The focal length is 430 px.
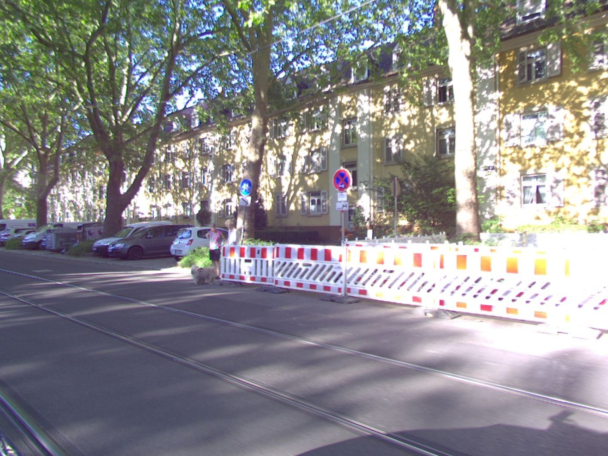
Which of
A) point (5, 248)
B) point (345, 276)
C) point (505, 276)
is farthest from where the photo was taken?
point (5, 248)

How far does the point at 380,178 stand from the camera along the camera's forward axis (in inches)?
862

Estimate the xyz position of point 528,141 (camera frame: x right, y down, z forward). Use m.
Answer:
(10.81, -4.05, 19.95)

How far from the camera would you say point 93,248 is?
73.4ft

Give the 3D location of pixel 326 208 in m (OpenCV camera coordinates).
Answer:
(1.61, -1.35, 29.54)

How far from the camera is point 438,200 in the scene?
20384 millimetres

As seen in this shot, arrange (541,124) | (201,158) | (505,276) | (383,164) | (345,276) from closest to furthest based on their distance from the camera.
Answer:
(505,276), (345,276), (541,124), (383,164), (201,158)

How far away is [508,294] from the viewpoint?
777 centimetres

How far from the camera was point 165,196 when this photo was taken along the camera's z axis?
45.2m

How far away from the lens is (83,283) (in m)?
11.9

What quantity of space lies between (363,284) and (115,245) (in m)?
14.5

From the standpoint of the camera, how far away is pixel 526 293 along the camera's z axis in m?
7.26

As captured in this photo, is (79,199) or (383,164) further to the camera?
(79,199)

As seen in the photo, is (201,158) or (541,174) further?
(201,158)

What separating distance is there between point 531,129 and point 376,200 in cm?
968

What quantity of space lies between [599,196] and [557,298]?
544 inches

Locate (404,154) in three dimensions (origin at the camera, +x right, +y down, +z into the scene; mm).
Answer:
(6038, -4241, 25179)

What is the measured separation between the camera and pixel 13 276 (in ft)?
47.2

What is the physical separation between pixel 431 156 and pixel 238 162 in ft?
67.1

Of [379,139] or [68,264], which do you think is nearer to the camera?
[68,264]

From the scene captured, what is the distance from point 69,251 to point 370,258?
2198 cm

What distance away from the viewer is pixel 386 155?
1029 inches

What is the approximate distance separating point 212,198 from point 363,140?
17178 millimetres
